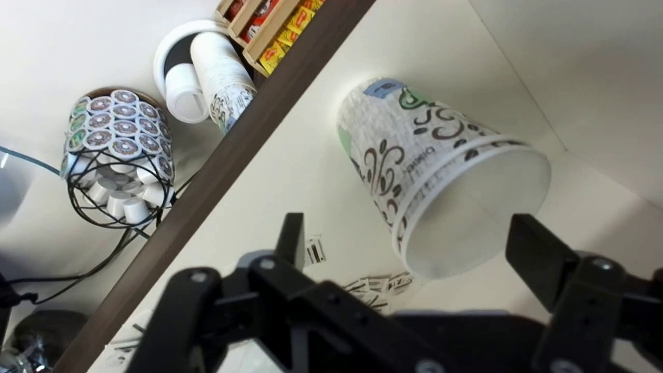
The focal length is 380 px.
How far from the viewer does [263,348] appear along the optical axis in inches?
4.48

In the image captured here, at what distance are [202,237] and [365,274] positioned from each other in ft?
0.584

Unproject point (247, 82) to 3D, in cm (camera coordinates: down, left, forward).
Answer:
(-17.5, 14.5, 63.2)

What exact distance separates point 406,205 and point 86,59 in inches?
32.78

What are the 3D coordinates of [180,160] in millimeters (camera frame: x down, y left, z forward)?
(-65, 372, 919)

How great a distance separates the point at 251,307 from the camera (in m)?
0.113

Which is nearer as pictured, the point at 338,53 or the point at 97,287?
the point at 338,53

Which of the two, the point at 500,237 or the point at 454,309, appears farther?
the point at 454,309

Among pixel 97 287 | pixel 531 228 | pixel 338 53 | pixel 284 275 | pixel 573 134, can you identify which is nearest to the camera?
pixel 284 275

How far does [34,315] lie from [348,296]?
125.7 centimetres

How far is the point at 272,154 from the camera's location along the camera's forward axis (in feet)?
0.901

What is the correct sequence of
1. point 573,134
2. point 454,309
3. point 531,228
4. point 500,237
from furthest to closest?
1. point 454,309
2. point 573,134
3. point 500,237
4. point 531,228

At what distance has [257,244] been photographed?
1.044 feet

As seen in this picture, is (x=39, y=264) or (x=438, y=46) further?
(x=39, y=264)

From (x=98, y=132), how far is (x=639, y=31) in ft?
2.392

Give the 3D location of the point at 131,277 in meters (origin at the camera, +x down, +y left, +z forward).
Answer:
(0.080, 0.178, 0.334)

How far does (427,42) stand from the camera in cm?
26.5

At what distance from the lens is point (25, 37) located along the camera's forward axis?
70.6 cm

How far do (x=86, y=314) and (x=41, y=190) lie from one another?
0.444 meters

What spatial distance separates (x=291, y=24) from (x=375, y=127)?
43.2 cm

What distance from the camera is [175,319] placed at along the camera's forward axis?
0.091 meters

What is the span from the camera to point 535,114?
0.345 meters

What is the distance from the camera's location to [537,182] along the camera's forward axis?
0.192m
